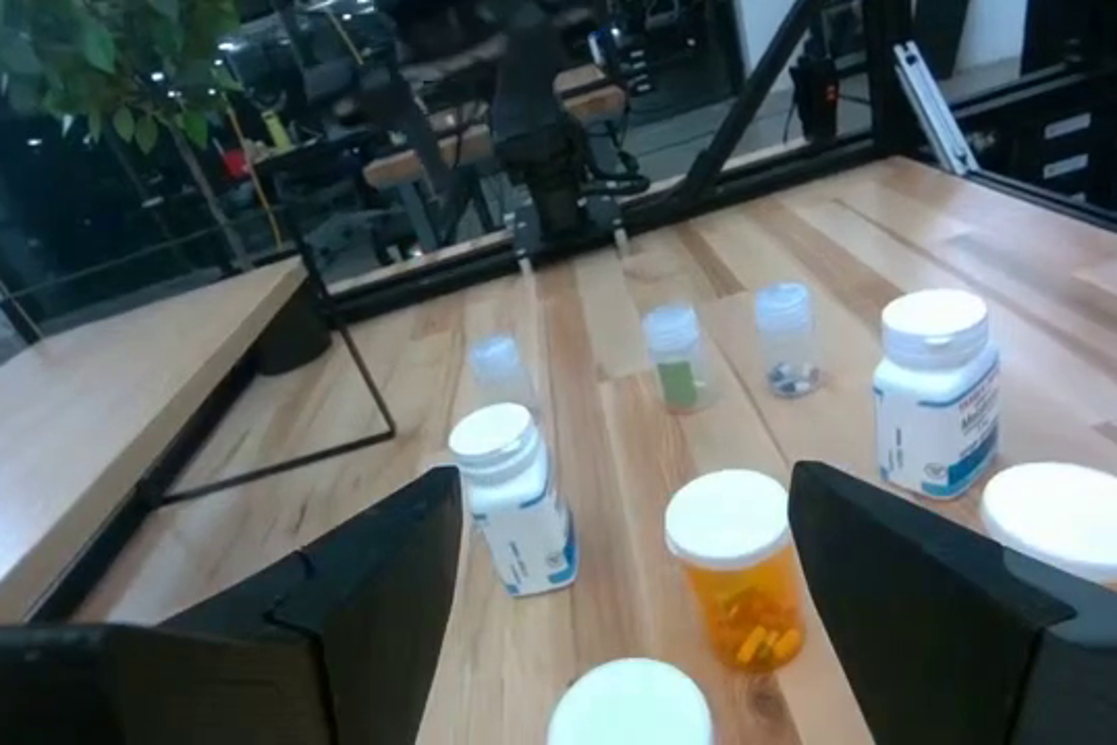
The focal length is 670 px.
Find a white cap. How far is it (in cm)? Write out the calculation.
Pixel: (632, 702)
Opposite edges: (561, 701), (704, 701)
Apparent span = 704 − 561 = 143 px
Actual span ≈ 4.0 cm
Depth = focal length × actual span ÷ apparent span = 670 × 4.0 ÷ 143 = 18.7 cm
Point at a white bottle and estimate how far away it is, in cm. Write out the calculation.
Pixel: (937, 372)
Opposite edges: (936, 291), (936, 497)
Apparent span = 497 − 291 = 206 px
Actual span ≈ 9.1 cm
Depth = focal length × actual span ÷ apparent span = 670 × 9.1 ÷ 206 = 29.6 cm
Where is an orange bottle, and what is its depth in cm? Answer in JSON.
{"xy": [729, 530], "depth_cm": 22.7}
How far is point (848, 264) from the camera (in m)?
0.522
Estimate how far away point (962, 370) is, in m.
0.267
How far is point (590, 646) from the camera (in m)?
0.286
